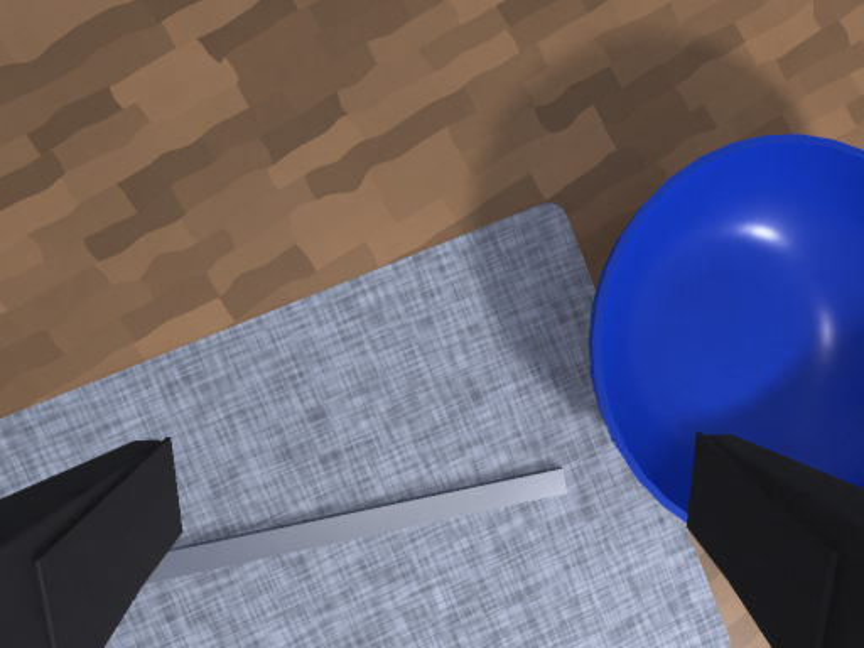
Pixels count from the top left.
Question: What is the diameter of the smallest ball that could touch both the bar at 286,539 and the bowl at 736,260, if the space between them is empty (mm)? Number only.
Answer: 30

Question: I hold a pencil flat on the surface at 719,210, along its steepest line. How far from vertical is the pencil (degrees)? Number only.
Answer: 49

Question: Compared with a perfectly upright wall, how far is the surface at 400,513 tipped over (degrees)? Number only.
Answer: 89

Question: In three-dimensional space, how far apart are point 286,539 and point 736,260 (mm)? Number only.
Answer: 222

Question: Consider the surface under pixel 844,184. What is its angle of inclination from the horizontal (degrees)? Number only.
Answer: 64

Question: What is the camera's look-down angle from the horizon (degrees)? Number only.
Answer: 84

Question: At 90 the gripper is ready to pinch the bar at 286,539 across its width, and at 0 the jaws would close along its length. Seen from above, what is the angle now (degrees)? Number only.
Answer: 9

